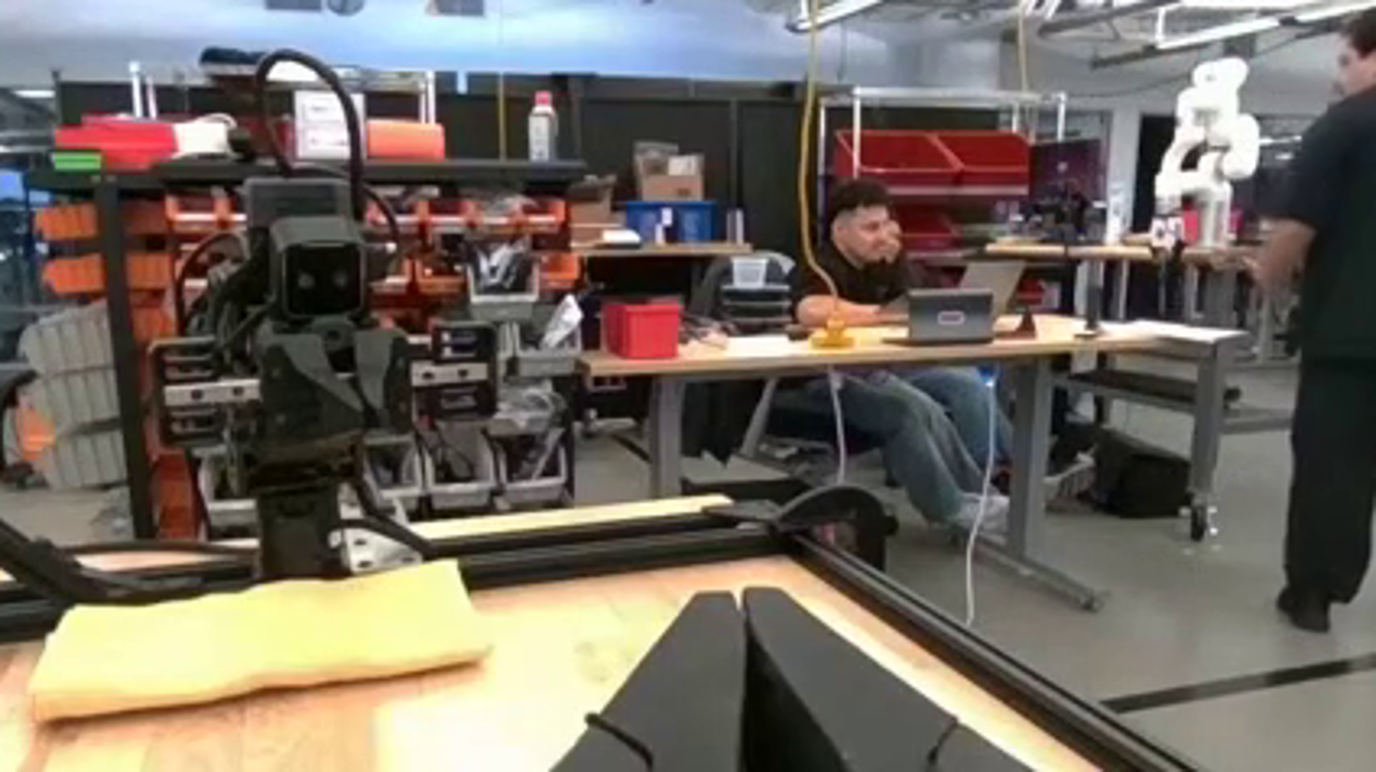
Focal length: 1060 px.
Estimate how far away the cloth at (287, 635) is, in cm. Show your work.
True size ≈ 24.3 cm
Edges: (35, 668), (473, 612)
Apparent size = √((473 - 35)² + (668 - 612)²) = 442 px
Distance = focal length · true size / apparent size = 1060 · 24.3 / 442 = 58.3 cm
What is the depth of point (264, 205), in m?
0.600
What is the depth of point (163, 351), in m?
0.535
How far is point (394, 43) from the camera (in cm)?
527.1
